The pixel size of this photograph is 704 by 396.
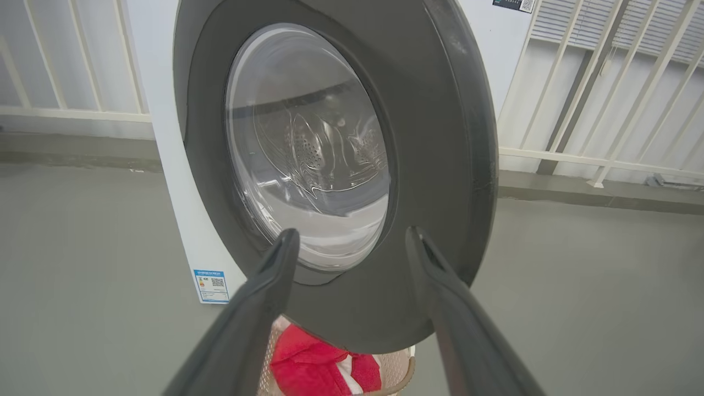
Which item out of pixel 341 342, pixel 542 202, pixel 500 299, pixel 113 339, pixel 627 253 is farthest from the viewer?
pixel 542 202

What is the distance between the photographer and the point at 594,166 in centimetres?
167.2

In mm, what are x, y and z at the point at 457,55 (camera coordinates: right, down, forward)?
(63, -94, 158)

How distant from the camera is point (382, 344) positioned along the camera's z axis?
0.309 metres

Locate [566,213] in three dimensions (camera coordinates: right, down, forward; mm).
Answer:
(1154, 2, 1418)

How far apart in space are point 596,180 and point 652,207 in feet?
1.226

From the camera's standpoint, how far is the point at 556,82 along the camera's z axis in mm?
1388

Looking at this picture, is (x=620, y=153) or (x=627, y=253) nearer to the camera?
(x=627, y=253)

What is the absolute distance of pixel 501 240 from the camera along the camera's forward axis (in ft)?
3.699

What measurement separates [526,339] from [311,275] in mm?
680

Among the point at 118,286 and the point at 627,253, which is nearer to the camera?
the point at 118,286

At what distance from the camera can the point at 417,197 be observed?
0.733ft

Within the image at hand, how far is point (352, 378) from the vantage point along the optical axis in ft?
1.696

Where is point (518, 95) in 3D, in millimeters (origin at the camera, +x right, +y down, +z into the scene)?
(881, -622, 1394)

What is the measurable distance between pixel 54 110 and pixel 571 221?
2.646 meters

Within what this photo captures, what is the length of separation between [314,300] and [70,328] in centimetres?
68.4

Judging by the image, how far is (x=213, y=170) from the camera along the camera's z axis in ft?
1.464

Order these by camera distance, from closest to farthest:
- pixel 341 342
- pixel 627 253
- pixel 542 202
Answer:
pixel 341 342, pixel 627 253, pixel 542 202

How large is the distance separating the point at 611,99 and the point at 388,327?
6.429 feet

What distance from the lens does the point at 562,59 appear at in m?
1.334

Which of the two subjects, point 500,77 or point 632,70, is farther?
point 632,70

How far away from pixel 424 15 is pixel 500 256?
1061 mm

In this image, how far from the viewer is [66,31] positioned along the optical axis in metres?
1.086
